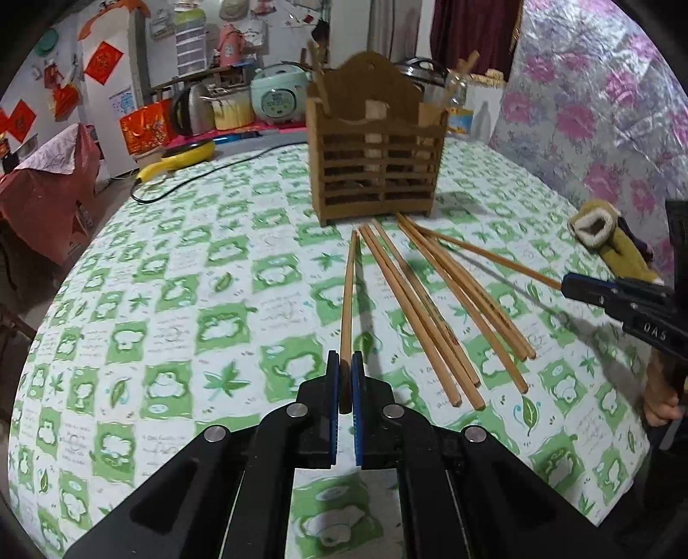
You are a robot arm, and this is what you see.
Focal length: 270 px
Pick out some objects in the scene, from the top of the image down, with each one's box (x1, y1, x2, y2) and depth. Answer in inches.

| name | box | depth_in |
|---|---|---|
| brown wooden utensil holder | [307, 52, 447, 226] | 9.5 |
| light green rice cooker | [250, 63, 310, 125] | 25.6 |
| glass bottle | [445, 71, 473, 139] | 25.8 |

